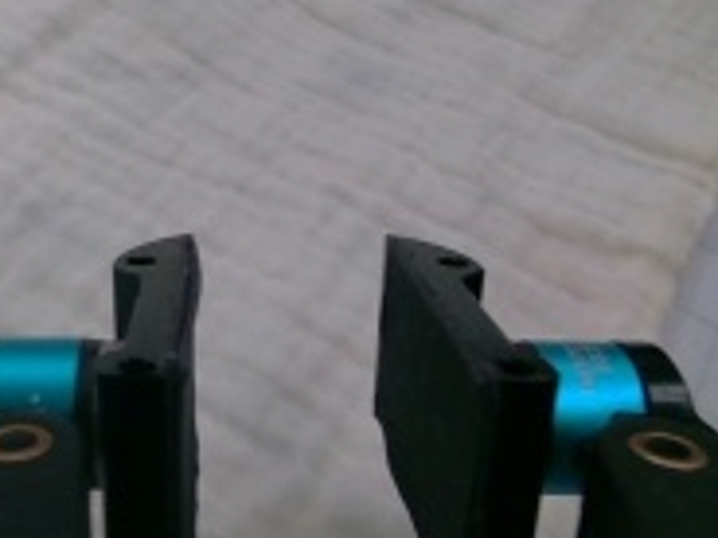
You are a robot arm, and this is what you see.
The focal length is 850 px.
Point 438,9 and point 497,181: which of them is farther from the lens?
=> Point 438,9
Find which of the cloth at 161,52 and point 638,504 lies farther from the camera.
=> The cloth at 161,52
Which lies at the greater depth: point 107,364 or point 587,255?
=> Point 587,255
the depth at point 602,368? No need to be exact.
=> 8 cm
what is distance of point 40,419 to the camera
No need to be exact.
=> 7 cm
how far point 497,181 from the cloth at 161,52
No need to be exact.
=> 8 cm
